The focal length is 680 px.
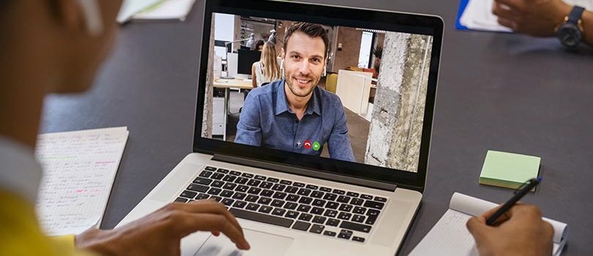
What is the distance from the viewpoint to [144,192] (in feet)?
3.59

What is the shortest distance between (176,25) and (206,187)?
79 centimetres

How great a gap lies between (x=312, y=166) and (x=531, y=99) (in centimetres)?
56

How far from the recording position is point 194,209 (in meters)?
0.91

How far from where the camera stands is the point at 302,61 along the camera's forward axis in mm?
1083

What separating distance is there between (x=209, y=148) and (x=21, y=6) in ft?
2.34

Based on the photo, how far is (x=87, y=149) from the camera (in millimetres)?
1198

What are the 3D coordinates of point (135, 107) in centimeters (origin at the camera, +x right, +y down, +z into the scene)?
(-33, -4, 138)

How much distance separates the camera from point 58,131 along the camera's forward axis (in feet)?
4.15

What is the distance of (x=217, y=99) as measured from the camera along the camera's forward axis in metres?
1.12

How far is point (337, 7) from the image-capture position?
107 centimetres

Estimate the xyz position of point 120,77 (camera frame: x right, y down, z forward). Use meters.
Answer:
(-0.39, -0.11, 1.50)

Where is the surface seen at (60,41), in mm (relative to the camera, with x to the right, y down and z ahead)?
(-168, -62, 482)

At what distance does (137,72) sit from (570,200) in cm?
94

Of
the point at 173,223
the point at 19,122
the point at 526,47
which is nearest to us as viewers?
the point at 19,122

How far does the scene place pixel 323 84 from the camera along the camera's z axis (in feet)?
3.47

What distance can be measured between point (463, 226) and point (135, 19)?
3.67ft

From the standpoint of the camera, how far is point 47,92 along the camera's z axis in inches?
19.4

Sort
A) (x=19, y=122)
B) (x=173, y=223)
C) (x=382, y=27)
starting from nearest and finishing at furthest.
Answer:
1. (x=19, y=122)
2. (x=173, y=223)
3. (x=382, y=27)

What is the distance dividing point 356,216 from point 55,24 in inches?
24.1

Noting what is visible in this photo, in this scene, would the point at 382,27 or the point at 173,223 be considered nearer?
the point at 173,223

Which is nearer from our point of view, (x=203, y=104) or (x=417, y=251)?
(x=417, y=251)

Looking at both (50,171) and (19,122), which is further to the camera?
(50,171)
